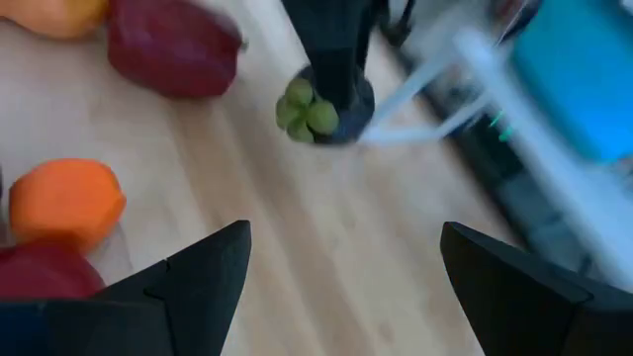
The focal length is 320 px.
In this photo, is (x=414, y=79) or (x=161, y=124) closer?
(x=161, y=124)

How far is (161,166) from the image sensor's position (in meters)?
0.201

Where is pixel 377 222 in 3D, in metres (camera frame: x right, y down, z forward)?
(0.055, 0.038, 0.296)

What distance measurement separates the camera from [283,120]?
0.211 metres

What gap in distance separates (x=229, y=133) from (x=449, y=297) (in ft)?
0.806

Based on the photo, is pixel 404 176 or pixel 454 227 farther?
pixel 404 176

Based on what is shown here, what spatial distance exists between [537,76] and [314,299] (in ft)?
0.815

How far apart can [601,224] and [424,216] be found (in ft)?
0.518

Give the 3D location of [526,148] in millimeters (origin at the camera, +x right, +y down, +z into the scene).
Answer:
(148, -23, 226)

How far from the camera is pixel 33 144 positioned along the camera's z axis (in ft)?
0.544

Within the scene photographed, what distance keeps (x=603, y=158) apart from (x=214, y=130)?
318 millimetres

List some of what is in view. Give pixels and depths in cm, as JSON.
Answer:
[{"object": "orange fruit", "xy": [65, 201], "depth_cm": 13.3}]

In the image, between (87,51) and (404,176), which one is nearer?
(87,51)

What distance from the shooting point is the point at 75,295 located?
0.117 metres

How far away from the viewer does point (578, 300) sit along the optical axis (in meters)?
0.058

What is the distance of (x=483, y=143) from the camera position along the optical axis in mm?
480

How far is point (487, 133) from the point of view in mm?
473

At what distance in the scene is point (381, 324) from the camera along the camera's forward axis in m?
0.237
